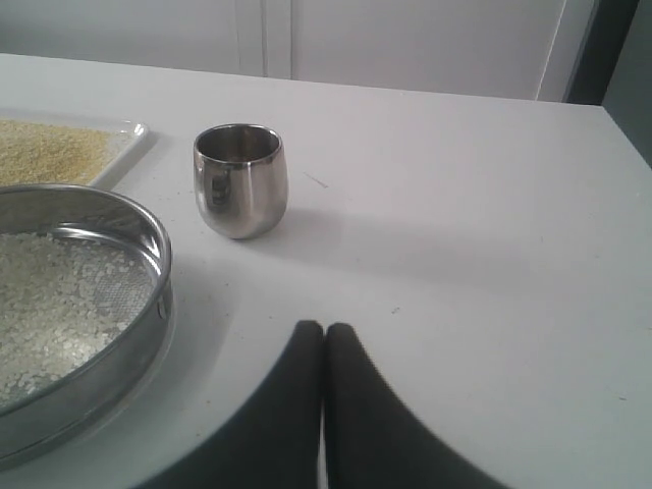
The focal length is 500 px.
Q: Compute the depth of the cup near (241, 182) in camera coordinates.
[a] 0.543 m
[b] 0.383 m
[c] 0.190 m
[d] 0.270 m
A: b
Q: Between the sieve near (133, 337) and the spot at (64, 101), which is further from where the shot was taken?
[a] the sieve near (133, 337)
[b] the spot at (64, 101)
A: b
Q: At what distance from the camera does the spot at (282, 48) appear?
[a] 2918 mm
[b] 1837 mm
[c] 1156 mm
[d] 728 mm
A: c
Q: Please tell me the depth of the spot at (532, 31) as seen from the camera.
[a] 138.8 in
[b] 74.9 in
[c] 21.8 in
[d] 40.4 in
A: d
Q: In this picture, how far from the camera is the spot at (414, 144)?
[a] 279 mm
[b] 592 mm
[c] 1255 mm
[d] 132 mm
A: b
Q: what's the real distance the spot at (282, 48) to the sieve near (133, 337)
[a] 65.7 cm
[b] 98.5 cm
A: b
